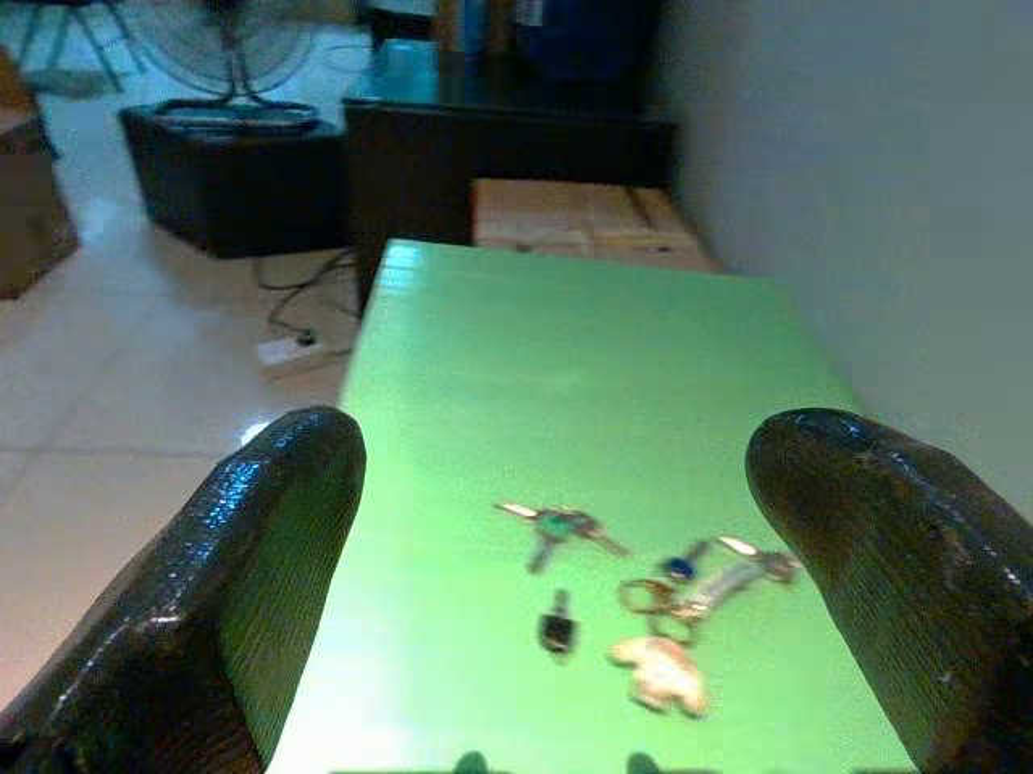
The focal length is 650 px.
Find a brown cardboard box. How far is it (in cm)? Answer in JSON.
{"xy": [622, 224], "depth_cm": 91.6}
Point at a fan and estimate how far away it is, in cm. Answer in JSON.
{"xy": [196, 41], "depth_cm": 138.7}
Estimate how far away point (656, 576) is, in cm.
41.1
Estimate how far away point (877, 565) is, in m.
0.07
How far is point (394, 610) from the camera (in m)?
0.37
